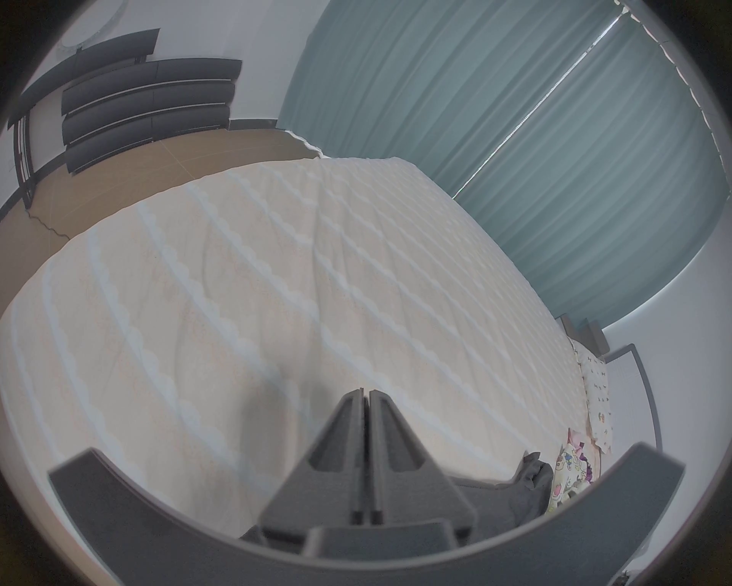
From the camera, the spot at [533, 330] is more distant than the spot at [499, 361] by 22.4 cm.
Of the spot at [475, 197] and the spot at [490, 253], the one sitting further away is the spot at [475, 197].
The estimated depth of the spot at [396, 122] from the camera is 107.7 cm.
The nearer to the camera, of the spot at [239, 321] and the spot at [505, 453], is the spot at [239, 321].
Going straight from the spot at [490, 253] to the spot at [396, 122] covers 109.6 cm.
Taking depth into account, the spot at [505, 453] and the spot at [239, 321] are 44.0 cm apart.
